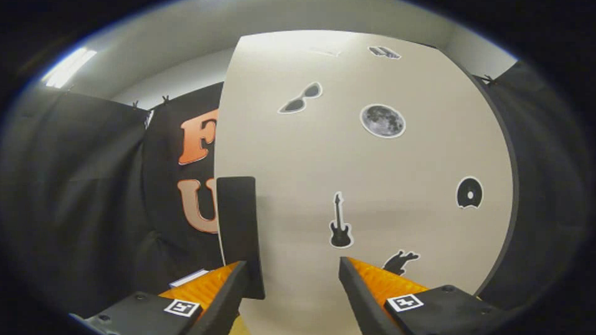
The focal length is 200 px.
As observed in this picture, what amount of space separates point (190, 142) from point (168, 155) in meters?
0.191

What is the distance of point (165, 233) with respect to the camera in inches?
36.81

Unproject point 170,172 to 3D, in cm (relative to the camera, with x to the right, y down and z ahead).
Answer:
(-72.6, 0.7, 100.5)

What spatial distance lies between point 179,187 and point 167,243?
396mm

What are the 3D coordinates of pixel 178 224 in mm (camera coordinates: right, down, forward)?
(-652, 335, 930)

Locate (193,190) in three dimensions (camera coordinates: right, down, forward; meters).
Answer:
(-0.528, 0.119, 0.936)

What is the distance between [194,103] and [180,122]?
6.31 inches

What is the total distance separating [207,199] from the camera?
0.904m

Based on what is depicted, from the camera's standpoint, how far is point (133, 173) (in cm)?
98.2

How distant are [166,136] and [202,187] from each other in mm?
511

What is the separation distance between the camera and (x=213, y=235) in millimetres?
864

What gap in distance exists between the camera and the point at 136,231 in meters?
0.888

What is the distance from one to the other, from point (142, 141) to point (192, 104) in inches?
18.69

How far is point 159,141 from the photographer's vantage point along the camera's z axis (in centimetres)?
107.6

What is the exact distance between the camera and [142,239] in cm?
89.6

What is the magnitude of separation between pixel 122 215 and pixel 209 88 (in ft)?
3.366

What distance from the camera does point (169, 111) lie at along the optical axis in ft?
3.686

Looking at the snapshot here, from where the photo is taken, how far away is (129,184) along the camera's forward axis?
0.946m
